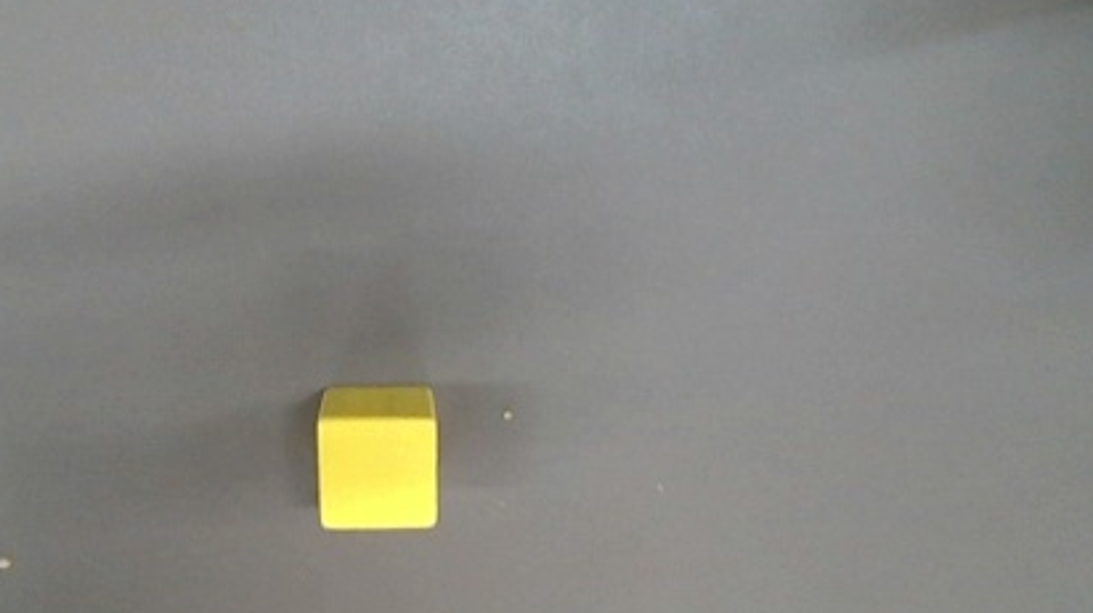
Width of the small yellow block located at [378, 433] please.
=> 1.9in
